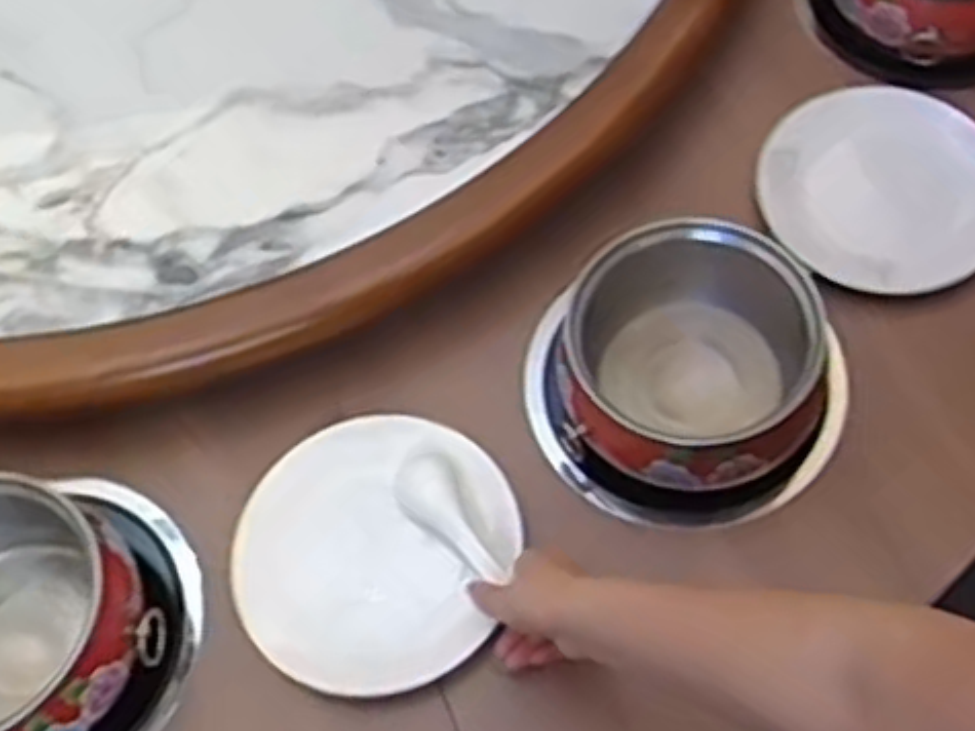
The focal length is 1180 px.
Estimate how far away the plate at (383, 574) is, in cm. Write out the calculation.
Opposite edges: (229, 553), (521, 552)
True size ~ 19.0 cm
Size in the image = sqrt((521 - 229)**2 + (553 - 552)**2) = 292 px
Depth = focal length * true size / size in the image = 1180 * 19.0 / 292 = 76.8 cm
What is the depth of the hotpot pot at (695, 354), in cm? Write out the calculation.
Opposite edges: (693, 217), (693, 492)
True size ~ 18.2 cm
Size in the image = 492 - 217 = 275 px
Depth = focal length * true size / size in the image = 1180 * 18.2 / 275 = 78.1 cm
